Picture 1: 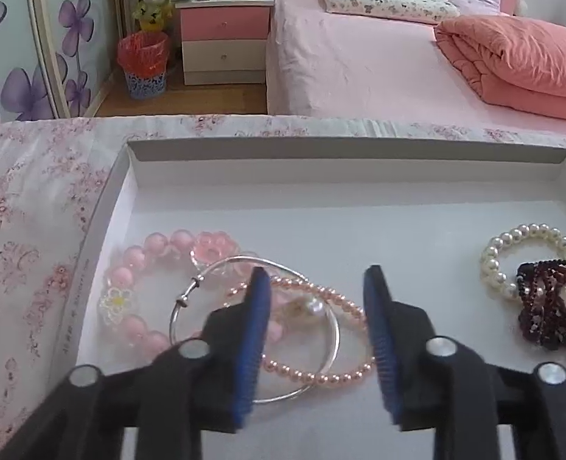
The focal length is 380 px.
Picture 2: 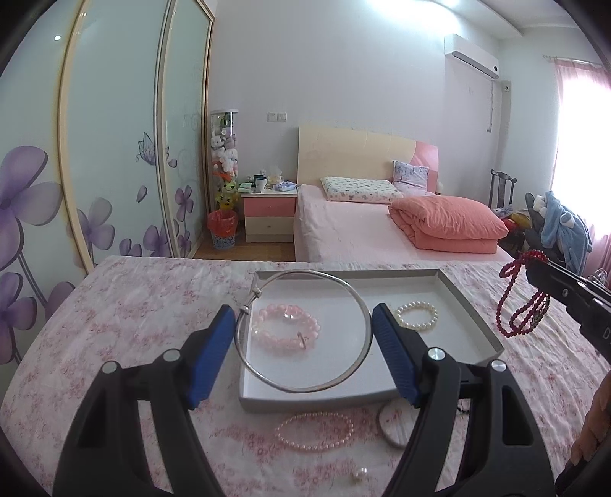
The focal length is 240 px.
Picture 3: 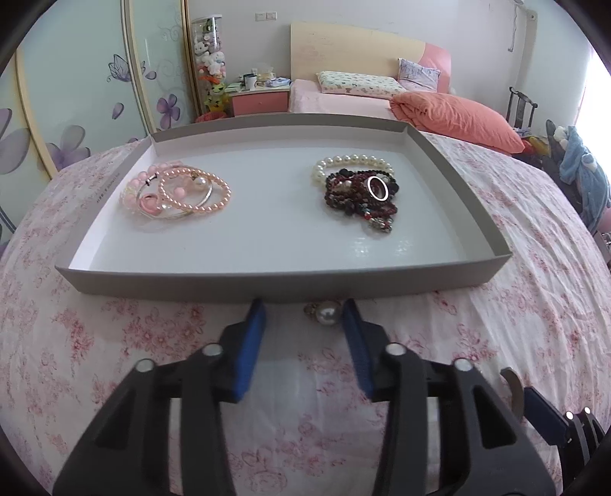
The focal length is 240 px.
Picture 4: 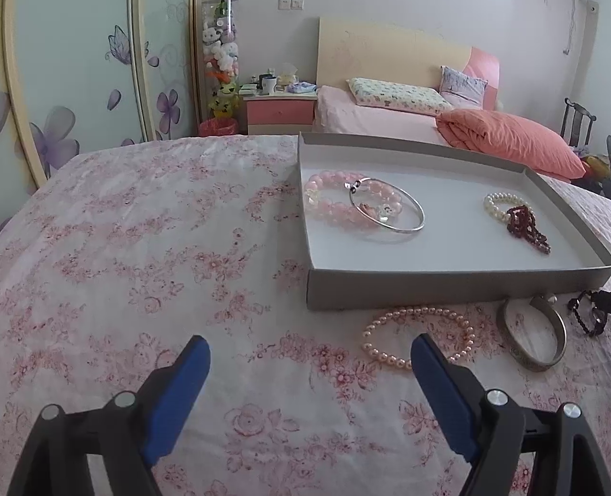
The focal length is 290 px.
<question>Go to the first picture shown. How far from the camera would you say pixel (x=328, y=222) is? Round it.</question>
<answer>approx. 8 inches</answer>
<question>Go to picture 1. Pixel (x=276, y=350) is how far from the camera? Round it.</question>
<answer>approx. 6 inches</answer>
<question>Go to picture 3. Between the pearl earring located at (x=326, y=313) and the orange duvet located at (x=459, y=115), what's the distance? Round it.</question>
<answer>approx. 47 inches</answer>
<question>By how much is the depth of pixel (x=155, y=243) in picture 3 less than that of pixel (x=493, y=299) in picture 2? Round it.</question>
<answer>7 inches</answer>
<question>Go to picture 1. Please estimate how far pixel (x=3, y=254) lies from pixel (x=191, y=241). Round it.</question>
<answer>approx. 5 inches</answer>
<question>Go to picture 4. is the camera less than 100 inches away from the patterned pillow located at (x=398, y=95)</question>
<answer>yes</answer>
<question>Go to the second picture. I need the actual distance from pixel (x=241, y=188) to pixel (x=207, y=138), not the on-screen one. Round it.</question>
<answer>approx. 25 inches</answer>
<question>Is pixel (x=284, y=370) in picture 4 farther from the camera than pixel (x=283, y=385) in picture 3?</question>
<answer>yes</answer>
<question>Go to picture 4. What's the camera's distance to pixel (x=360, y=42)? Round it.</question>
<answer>approx. 66 inches</answer>
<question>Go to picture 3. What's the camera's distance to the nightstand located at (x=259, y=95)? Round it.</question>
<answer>approx. 59 inches</answer>
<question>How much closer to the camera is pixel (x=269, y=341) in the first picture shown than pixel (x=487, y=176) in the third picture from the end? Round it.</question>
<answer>84 inches</answer>
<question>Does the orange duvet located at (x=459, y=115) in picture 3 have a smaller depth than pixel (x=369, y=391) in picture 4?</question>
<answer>no</answer>
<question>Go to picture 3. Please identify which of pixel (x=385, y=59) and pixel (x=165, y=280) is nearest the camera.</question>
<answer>pixel (x=165, y=280)</answer>
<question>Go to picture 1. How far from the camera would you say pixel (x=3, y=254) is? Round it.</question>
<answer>approx. 7 inches</answer>
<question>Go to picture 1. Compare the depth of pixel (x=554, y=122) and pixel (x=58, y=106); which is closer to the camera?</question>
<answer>pixel (x=554, y=122)</answer>
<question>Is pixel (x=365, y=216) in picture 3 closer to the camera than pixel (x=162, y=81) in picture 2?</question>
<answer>yes</answer>
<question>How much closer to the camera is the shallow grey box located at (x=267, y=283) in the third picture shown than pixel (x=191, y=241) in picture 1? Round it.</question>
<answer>3 inches</answer>
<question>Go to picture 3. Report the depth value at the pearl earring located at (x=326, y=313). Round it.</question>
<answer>approx. 5 inches</answer>
